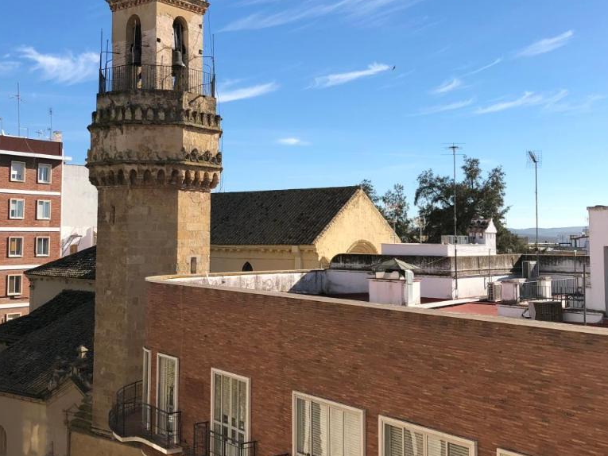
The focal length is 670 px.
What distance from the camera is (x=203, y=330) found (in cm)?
1735

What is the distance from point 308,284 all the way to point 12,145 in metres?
32.7

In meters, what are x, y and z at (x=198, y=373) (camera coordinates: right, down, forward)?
(-2.76, 3.77, 17.51)

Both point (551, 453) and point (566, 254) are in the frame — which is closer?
point (551, 453)

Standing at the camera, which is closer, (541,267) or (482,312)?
(482,312)

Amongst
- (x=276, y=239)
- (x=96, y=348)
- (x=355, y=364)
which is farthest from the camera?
(x=276, y=239)

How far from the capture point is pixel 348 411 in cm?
1380

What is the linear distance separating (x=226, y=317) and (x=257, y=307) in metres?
1.22

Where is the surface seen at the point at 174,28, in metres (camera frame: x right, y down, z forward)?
(-5.11, -7.88, 25.67)

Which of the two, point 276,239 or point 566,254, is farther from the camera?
point 276,239

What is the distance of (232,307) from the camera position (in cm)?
1645

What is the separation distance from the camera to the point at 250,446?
15.9 m

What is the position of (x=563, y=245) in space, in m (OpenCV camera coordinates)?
(17.92, 1.16, 48.05)

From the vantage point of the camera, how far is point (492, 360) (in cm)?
1129

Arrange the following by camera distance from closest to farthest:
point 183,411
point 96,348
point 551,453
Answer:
1. point 551,453
2. point 183,411
3. point 96,348

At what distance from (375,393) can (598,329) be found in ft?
14.8

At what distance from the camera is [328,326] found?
14098mm

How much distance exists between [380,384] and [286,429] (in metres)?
3.10

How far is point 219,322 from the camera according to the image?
16813 millimetres

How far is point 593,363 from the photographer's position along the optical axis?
33.2 ft

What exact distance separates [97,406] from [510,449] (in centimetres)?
1823

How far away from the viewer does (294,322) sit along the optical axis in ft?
48.8

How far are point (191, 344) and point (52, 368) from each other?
514 inches
